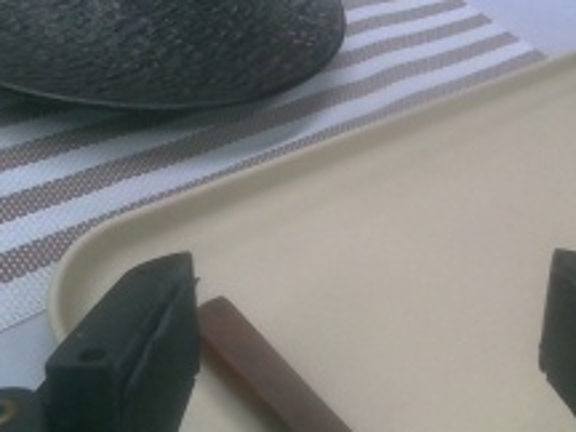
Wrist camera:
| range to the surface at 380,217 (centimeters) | 22.2 |
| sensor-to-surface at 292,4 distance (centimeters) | 30.2 |
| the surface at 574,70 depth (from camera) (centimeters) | 34.9 |
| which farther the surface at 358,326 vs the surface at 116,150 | surface at 116,150 |
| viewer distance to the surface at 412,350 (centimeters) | 18.1 |
